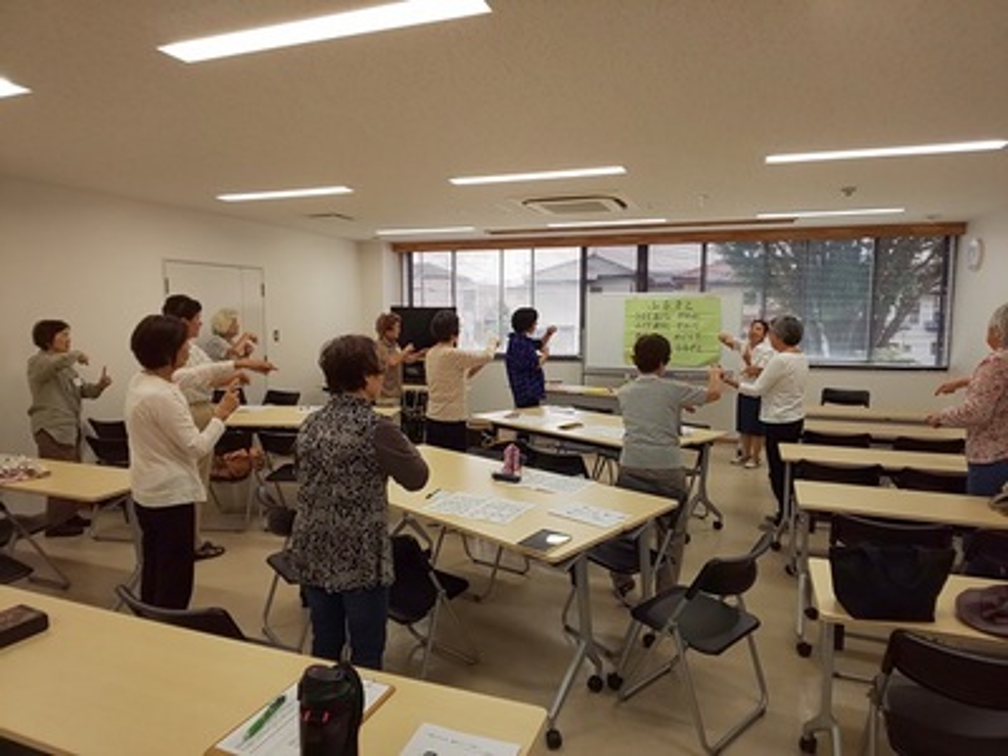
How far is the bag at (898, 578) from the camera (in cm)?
184.5
